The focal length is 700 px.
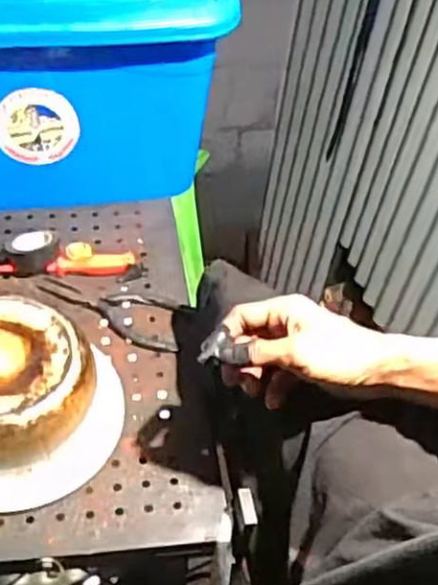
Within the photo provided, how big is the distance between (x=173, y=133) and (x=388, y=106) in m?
1.107

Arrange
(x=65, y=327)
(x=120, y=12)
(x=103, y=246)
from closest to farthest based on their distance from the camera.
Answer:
(x=65, y=327), (x=120, y=12), (x=103, y=246)

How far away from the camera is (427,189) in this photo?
1528 mm

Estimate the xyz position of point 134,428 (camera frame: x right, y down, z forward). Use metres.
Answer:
(-0.079, 0.126, 0.638)

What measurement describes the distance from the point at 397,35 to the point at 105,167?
1.090 meters

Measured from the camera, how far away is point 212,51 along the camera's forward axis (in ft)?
2.360

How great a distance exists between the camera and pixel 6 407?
1.742 feet

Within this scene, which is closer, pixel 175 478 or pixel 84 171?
pixel 175 478

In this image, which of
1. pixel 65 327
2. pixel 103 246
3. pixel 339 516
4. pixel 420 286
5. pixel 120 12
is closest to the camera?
pixel 339 516

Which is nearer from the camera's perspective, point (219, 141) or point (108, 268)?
point (108, 268)

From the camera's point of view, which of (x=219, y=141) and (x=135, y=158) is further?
(x=219, y=141)

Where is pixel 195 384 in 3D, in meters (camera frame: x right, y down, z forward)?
(-0.023, 0.089, 0.672)

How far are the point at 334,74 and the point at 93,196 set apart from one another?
1.278 m

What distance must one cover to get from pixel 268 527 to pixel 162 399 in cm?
15.7

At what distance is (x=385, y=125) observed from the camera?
1.781 meters

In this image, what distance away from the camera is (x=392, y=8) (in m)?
1.628

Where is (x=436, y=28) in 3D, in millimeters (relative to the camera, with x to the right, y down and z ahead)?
(436, -526, 1503)

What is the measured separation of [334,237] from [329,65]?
0.451 m

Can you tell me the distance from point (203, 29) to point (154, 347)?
0.305 meters

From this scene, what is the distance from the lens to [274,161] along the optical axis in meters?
2.270

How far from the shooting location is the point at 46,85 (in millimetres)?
711

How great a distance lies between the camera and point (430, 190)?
152.7 cm

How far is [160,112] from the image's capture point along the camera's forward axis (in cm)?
76.2
